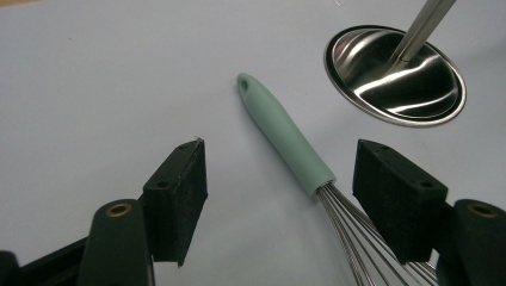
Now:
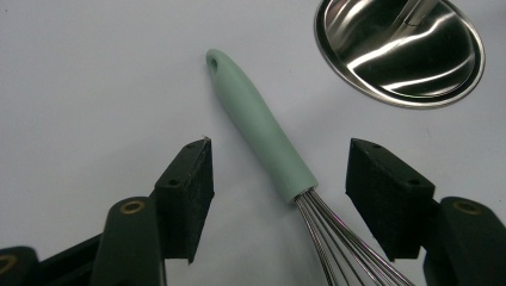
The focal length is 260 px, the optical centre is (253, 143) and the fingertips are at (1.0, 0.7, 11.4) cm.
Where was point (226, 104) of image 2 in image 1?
[254, 115]
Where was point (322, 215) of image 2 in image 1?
[340, 205]
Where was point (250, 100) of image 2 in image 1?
[275, 111]
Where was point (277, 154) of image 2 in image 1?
[299, 153]
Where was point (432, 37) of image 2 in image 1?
[422, 71]
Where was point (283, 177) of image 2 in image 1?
[305, 171]
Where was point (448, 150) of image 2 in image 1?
[443, 161]
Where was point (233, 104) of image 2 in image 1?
[261, 114]
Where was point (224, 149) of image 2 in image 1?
[249, 152]
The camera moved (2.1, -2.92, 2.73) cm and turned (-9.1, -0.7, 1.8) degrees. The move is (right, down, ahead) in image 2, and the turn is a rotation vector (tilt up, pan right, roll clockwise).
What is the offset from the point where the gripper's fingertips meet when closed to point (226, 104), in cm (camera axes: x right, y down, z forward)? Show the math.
Same point in image 1: (254, 115)
Lens distortion: small
Corrected for the turn = (254, 115) rotated by (9.1, 0.7, -1.8) degrees = (256, 72)
Parallax in y = 72 − 104 = -32 px
Pixels from centre = 72 − 143 = -71 px
Depth = (focal length × move down − pixels from centre × move ahead) / parallax = (260 × (-2.92) − (-71) × 2.73) / (-32) = (-759.2 − (-193.83)) / (-32) = -565.37 / (-32) = 17.7 cm
Right of the camera = (x − centre x) × depth / focal length = (226 − 253) × 17.7 / 260 = -1.8 cm
Down from the camera = (y − centre y) × depth / focal length = (104 − 143) × 17.7 / 260 = -2.7 cm
Offset = (right, down, depth) − fingertips = (-1.8, -2.7, 17.7) − (1.0, 0.7, 11.4) = (-2.8, -3.4, 6.3) cm
Between the fingers? no
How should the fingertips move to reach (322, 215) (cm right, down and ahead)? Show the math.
Same point in image 1: (340, 205)
Lens distortion: small
Corrected for the turn = (340, 205) rotated by (9.1, 0.7, -1.8) degrees = (343, 160)
Parallax in y = 160 − 215 = -55 px
Pixels from centre = 160 − 143 = 17 px
Depth = (focal length × move down − pixels from centre × move ahead) / parallax = (260 × (-2.92) − 17 × 2.73) / (-55) = (-759.2 − 46.41) / (-55) = -805.61 / (-55) = 14.6 cm
Right of the camera = (x − centre x) × depth / focal length = (322 − 253) × 14.6 / 260 = 3.9 cm
Down from the camera = (y − centre y) × depth / focal length = (215 − 143) × 14.6 / 260 = 4.0 cm
Offset = (right, down, depth) − fingertips = (3.9, 4.0, 14.6) − (1.0, 0.7, 11.4) = (2.9, 3.3, 3.2) cm
Between the fingers? no
